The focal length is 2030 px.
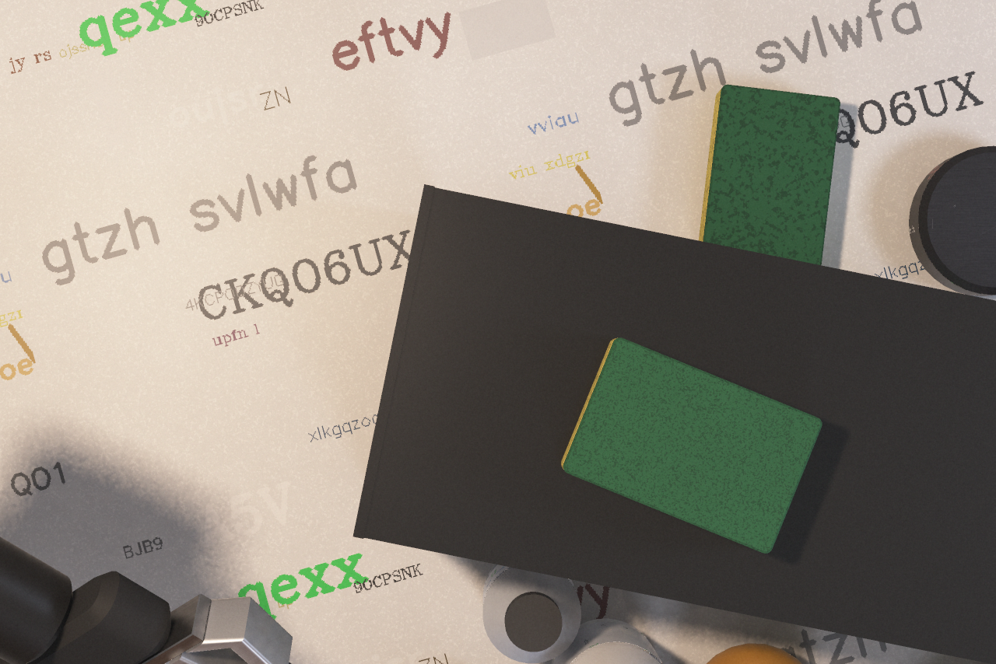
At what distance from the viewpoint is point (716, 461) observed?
93.1 cm

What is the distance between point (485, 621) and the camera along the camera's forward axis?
109.6 centimetres

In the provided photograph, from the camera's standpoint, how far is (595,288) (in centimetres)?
96.4

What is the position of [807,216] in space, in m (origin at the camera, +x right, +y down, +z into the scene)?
(0.176, -0.066, 1.157)

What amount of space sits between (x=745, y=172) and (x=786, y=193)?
0.086 ft

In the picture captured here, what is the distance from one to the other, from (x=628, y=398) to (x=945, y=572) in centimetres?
17.7

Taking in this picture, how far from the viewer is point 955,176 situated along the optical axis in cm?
115.6

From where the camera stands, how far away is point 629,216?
1190mm

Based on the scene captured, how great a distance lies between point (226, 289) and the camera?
3.898 feet

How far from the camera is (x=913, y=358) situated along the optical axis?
0.964m

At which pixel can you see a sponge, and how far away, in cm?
(769, 172), 115.7 cm

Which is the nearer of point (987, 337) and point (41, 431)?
point (987, 337)

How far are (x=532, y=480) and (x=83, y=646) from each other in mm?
246

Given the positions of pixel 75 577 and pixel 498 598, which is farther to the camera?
pixel 75 577

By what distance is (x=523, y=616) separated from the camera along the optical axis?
3.477 ft

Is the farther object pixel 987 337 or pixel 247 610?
pixel 987 337

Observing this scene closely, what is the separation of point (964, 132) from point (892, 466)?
30.4 cm

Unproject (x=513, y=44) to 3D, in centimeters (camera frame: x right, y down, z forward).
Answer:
(0.9, -16.8, 119.1)
